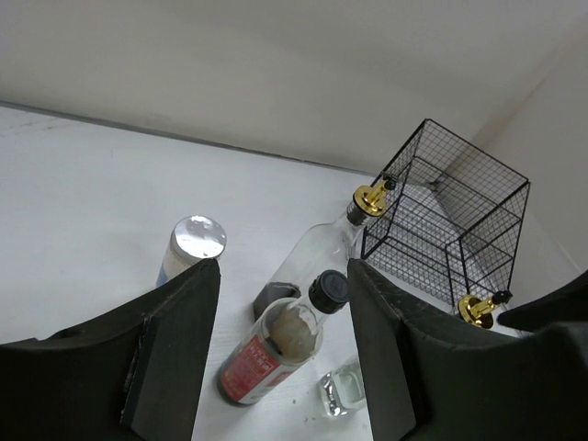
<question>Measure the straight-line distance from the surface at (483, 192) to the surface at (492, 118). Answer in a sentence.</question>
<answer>The straight-line distance between the surface at (483, 192) and the surface at (492, 118) is 0.19 m.</answer>
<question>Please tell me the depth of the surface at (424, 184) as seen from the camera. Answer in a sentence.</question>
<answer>The surface at (424, 184) has a depth from the camera of 1.04 m.</answer>
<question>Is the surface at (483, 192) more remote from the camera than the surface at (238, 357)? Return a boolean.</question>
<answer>True</answer>
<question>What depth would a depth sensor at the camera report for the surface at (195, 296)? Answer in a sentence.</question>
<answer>From where the picture was taken, the surface at (195, 296) is about 0.11 m away.</answer>
